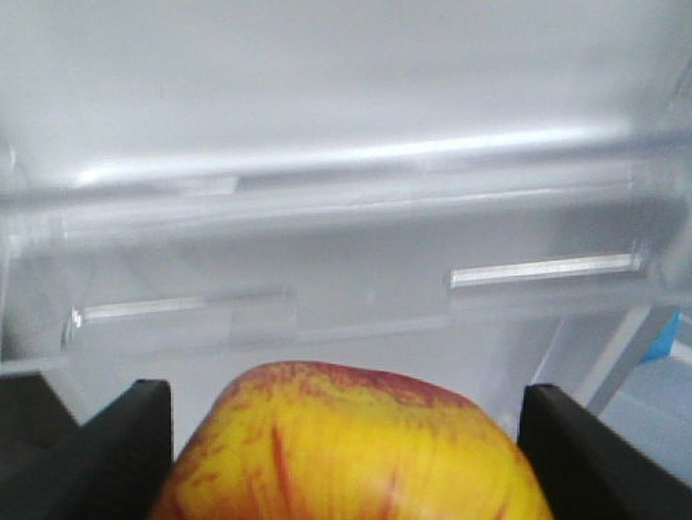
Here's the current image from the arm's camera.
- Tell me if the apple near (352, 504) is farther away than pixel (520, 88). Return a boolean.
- false
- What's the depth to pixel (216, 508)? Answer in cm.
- 7.7 centimetres
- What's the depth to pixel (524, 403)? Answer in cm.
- 11.7 centimetres
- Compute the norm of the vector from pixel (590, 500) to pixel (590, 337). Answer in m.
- 0.447 metres
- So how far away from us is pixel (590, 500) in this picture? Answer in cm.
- 8.6 centimetres
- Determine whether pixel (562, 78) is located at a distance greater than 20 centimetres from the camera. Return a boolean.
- true
